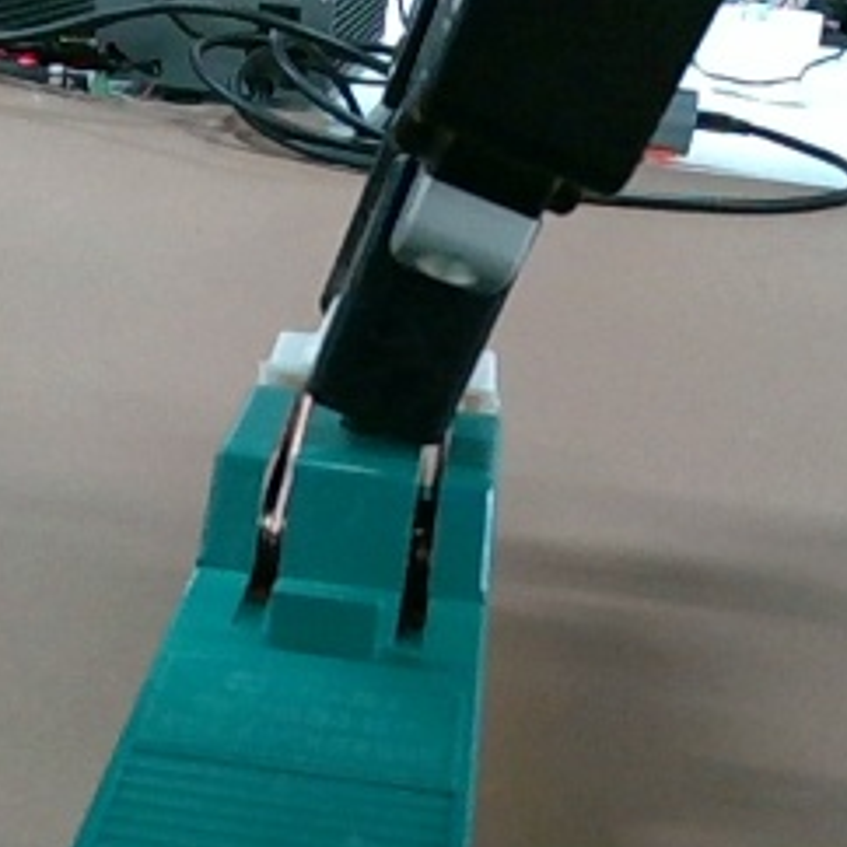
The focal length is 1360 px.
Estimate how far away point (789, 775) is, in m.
0.219
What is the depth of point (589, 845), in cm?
20.0
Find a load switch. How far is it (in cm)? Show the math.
Position in the image: (295, 789)
Edges: (130, 715), (477, 759)
Apparent span = √((477 − 130)² + (759 − 715)²) = 350 px
True span ≈ 4.2 cm
Distance from the camera = focal length × true span ÷ apparent span = 1360 × 4.2 ÷ 350 = 16.3 cm
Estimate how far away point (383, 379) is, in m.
0.193
